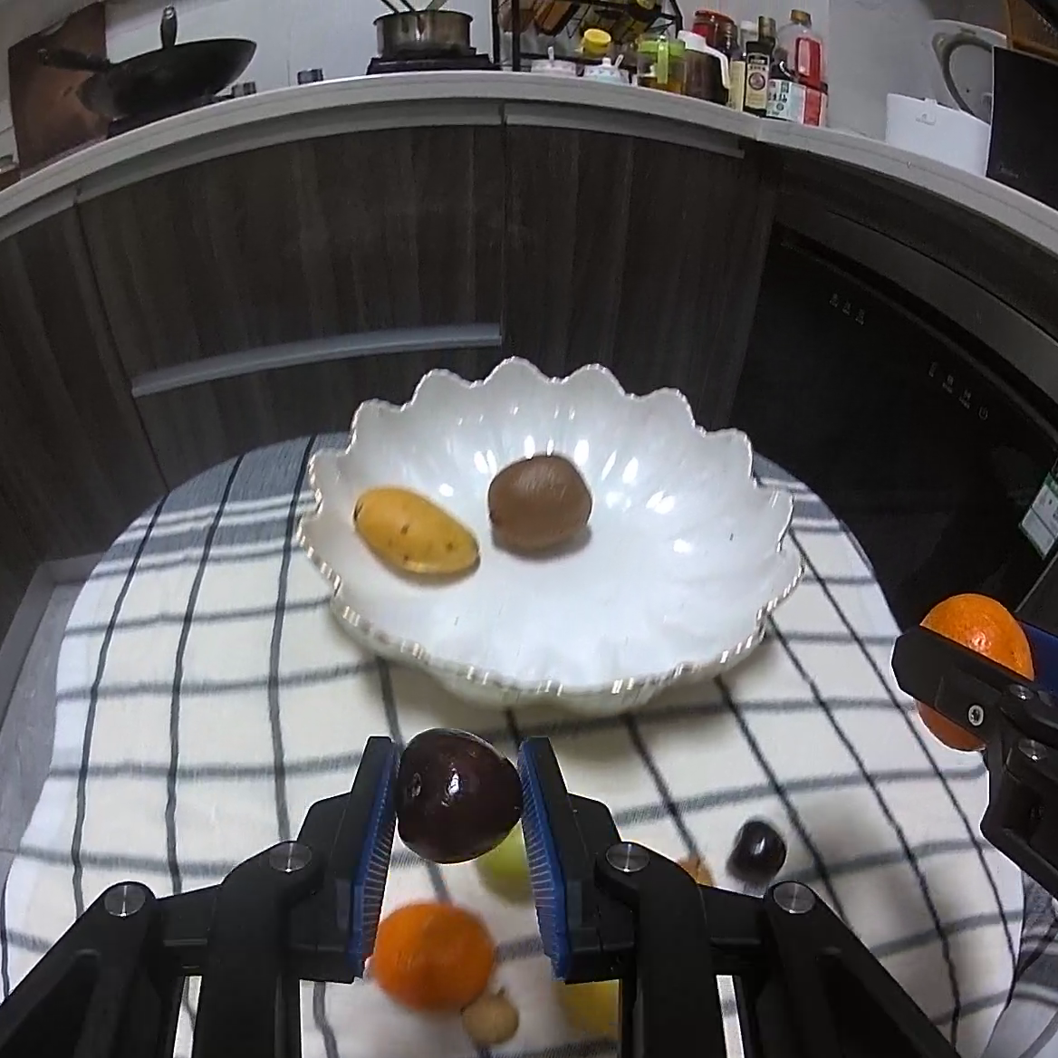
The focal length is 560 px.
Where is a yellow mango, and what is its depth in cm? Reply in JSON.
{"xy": [410, 533], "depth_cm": 30.9}
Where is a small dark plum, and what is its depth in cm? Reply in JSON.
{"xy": [456, 799], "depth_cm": 10.2}
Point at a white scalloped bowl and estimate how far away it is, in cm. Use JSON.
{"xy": [682, 566], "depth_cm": 33.6}
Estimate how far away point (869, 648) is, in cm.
29.7
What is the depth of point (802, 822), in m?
0.231
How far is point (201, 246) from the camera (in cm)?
58.4
